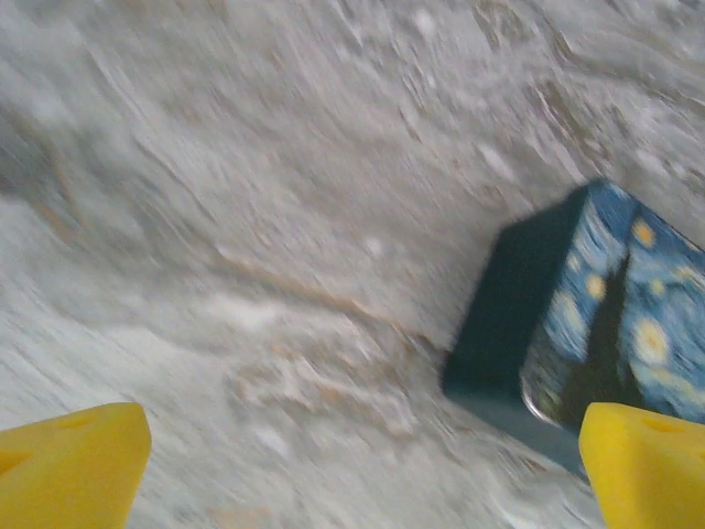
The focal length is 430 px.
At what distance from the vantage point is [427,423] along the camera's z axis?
0.24m

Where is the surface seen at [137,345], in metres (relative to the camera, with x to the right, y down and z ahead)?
(-0.102, 0.037, 0.199)

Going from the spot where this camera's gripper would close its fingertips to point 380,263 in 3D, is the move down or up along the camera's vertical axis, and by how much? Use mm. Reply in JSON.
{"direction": "up", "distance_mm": 36}

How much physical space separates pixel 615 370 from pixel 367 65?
0.23 metres

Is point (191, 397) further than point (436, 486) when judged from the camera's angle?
No

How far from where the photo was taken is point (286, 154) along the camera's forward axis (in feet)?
0.81

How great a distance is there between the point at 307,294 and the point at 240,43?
0.501ft

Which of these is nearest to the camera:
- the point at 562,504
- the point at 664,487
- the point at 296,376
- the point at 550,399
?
the point at 664,487

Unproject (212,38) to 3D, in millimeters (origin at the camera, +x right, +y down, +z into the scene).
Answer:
(-84, -131, 246)

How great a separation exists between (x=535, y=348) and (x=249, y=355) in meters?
0.13

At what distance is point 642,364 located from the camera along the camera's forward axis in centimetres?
20.0

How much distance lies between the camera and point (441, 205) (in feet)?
0.90

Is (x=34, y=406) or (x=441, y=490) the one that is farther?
(x=441, y=490)

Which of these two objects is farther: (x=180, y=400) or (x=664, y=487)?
(x=180, y=400)

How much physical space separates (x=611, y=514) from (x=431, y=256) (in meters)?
0.19

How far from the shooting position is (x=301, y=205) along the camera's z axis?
242 millimetres

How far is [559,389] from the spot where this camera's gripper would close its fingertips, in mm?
124

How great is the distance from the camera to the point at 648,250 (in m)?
0.22

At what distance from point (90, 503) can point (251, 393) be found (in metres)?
0.14

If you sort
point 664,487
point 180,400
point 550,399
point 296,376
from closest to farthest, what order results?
point 664,487, point 550,399, point 180,400, point 296,376

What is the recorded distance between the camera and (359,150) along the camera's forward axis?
10.32 inches

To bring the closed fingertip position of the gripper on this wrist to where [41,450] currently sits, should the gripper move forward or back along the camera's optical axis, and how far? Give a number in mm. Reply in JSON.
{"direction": "back", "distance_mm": 23}

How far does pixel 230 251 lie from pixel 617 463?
0.617ft

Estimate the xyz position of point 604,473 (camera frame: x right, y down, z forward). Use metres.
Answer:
(0.049, 0.042, 0.085)

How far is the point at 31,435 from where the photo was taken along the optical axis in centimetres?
7.4

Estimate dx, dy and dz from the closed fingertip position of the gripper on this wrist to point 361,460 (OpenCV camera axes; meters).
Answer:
(0.001, 0.065, 0.129)

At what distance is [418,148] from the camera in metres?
0.28
